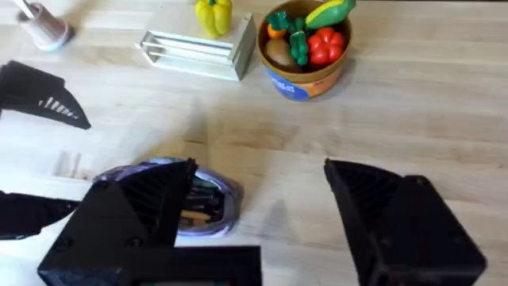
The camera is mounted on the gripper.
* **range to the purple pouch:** 424 mm.
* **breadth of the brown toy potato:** 29 mm.
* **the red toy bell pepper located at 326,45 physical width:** 47 mm.
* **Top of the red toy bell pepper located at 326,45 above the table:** 106 mm.
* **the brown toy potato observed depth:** 417 mm.
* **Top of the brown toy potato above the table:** 101 mm.
